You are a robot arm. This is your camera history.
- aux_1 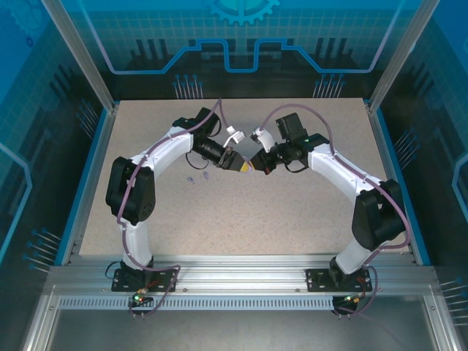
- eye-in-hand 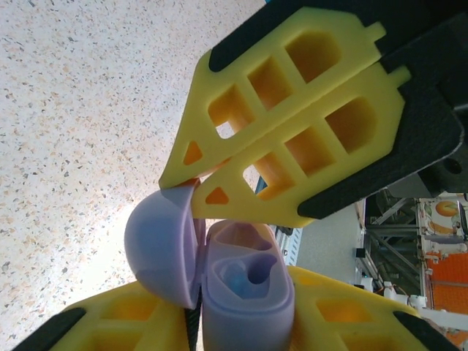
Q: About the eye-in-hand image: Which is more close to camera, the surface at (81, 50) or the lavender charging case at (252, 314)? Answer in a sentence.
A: The nearer to the camera, of the surface at (81, 50) and the lavender charging case at (252, 314), is the lavender charging case at (252, 314).
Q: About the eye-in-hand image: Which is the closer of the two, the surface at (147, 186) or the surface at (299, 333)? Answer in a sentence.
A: Between the surface at (147, 186) and the surface at (299, 333), the one more in the foreground is the surface at (299, 333).
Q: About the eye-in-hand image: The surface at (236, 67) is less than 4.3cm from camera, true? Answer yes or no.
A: No.
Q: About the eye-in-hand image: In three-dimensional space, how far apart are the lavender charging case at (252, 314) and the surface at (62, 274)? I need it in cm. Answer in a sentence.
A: The lavender charging case at (252, 314) and the surface at (62, 274) sit about 20.1cm from each other.
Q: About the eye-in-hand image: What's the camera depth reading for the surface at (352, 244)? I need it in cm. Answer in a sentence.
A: In camera coordinates, the surface at (352, 244) has a depth of 82.8cm.
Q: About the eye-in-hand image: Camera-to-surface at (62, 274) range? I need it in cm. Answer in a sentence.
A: The depth of the surface at (62, 274) is 20.6cm.
